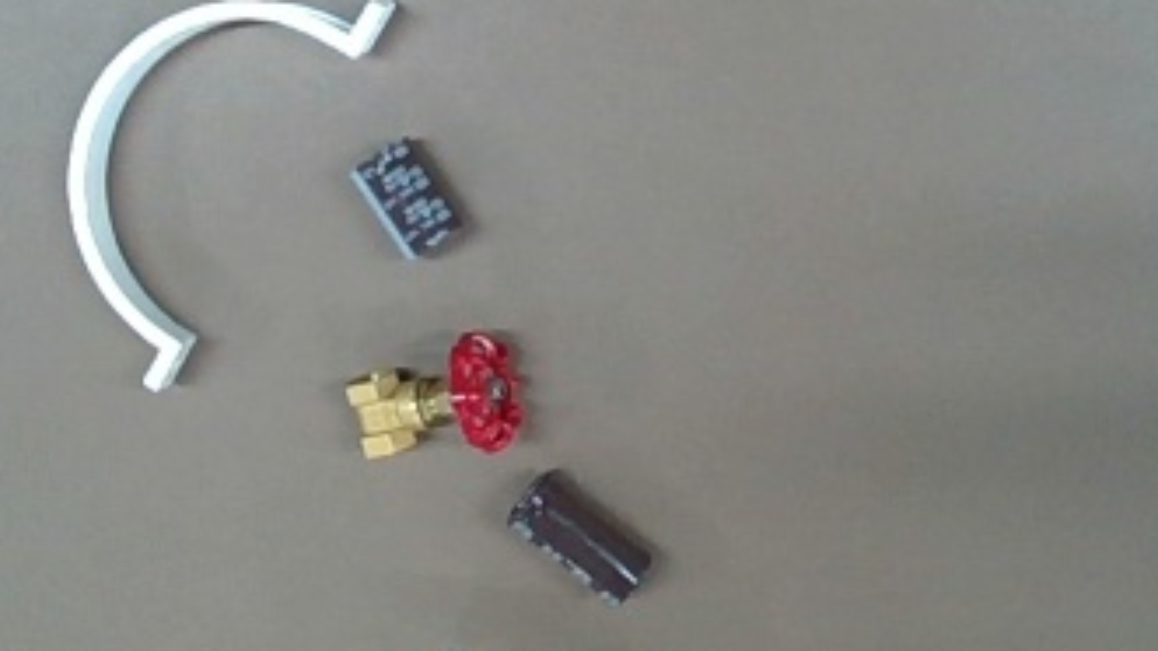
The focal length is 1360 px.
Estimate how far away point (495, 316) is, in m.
0.609
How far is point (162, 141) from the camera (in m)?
0.608
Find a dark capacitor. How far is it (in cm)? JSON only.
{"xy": [585, 533], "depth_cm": 59.7}
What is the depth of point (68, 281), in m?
0.618
